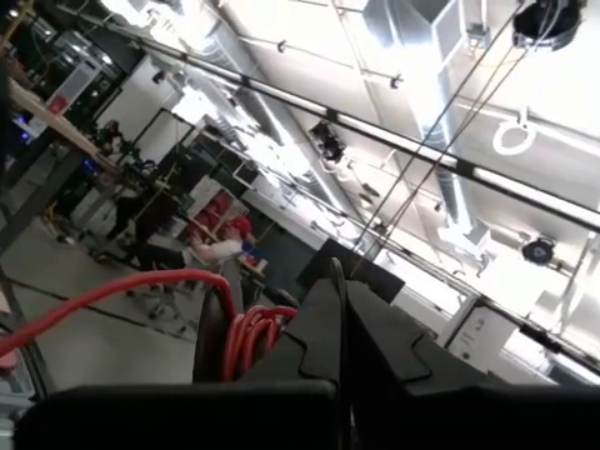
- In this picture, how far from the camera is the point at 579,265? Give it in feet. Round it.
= 12
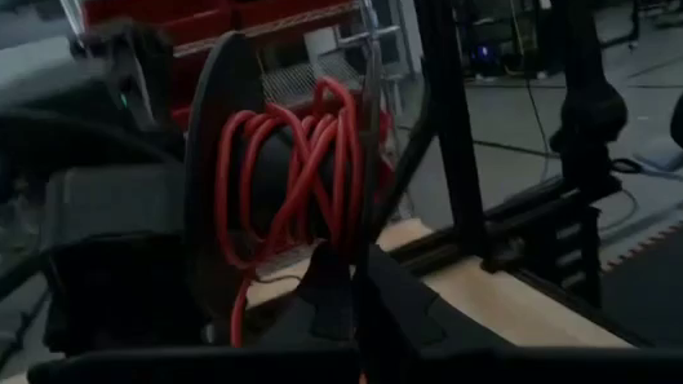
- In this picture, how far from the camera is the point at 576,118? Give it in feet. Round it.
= 2
